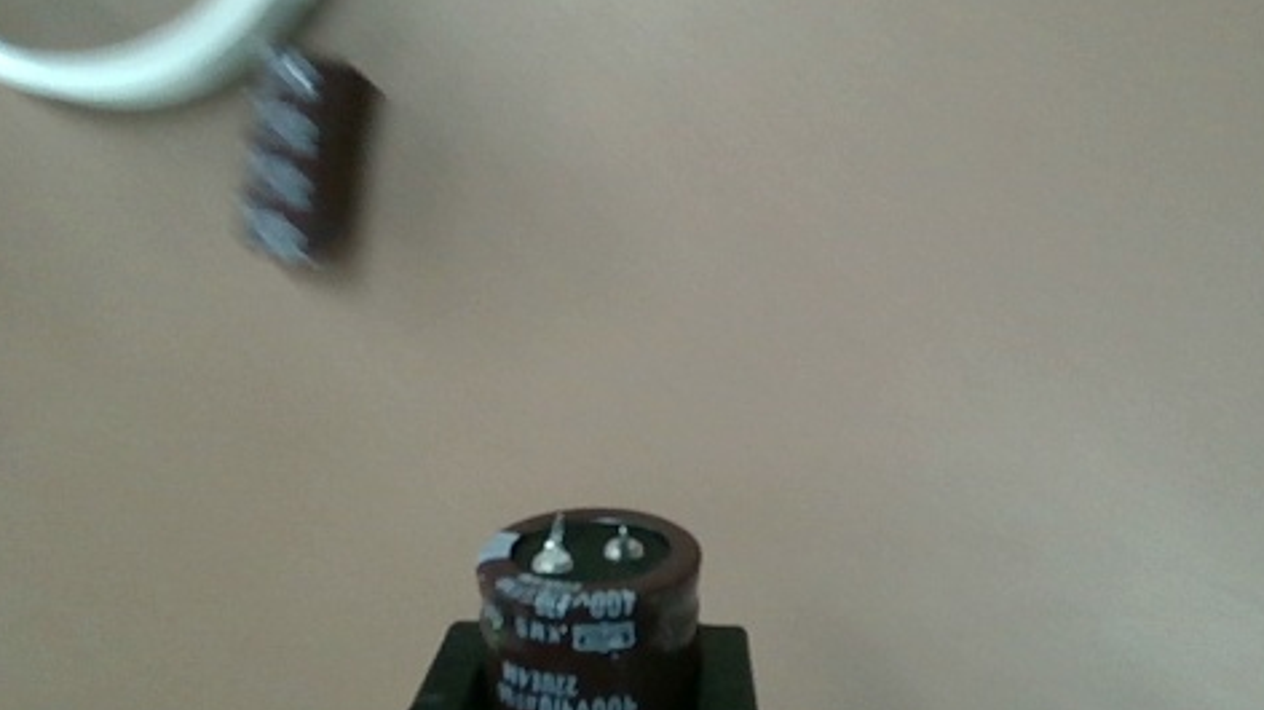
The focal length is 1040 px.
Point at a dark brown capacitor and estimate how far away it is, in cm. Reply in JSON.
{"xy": [309, 100], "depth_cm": 30.9}
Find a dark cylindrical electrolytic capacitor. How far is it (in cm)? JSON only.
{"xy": [587, 590], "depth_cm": 12.7}
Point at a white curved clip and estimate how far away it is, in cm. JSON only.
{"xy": [202, 49], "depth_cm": 31.9}
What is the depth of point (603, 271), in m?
0.33
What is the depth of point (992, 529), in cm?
32.2
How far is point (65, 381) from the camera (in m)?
0.35
